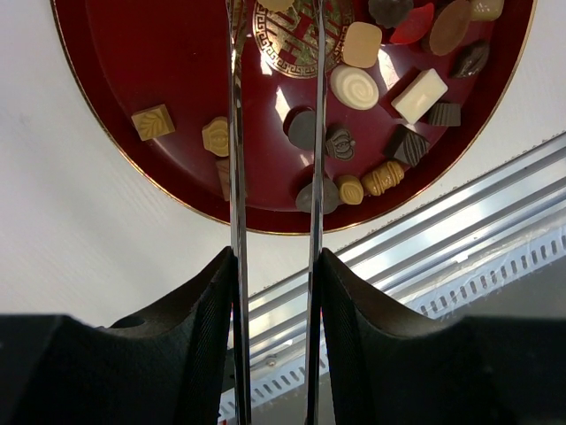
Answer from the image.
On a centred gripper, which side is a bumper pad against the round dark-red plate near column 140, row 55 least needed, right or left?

right

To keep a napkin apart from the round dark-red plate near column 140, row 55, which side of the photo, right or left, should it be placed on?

right

